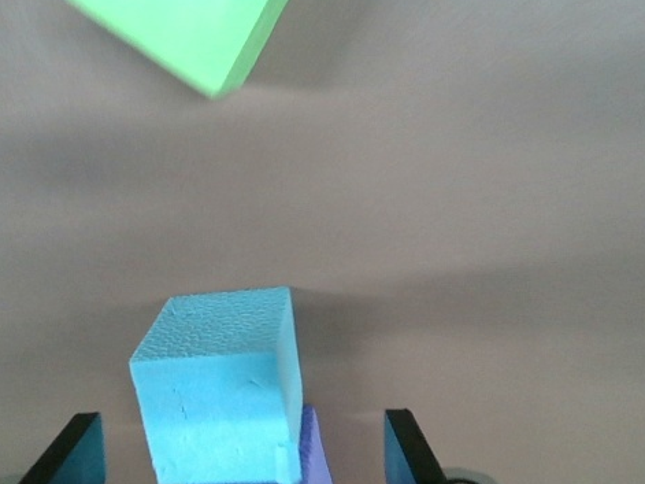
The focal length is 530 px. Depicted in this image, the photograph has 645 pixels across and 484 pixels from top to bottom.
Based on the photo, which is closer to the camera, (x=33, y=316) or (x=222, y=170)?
(x=222, y=170)

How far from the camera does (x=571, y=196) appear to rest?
23.5 cm

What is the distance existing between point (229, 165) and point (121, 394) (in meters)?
0.14

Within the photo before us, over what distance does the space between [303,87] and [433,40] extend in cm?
5.5

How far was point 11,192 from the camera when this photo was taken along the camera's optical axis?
0.779ft

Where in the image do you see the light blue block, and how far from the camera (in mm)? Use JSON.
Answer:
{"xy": [218, 403], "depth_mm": 204}

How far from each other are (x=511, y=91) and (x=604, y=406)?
162 mm

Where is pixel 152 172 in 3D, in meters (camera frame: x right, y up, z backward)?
(-0.077, 0.031, -0.233)

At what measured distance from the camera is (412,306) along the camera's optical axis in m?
0.26

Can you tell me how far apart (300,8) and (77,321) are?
184 mm

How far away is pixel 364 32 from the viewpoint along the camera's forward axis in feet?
0.70

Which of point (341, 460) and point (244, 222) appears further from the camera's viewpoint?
point (341, 460)

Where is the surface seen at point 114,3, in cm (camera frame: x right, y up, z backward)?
(-6.3, 7.2, -15.2)

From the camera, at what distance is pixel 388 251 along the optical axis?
24.5 cm

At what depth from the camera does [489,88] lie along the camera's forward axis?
0.721ft

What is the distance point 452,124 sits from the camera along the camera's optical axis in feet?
0.74

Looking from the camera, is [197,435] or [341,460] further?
[341,460]

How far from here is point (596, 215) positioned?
23.8 centimetres
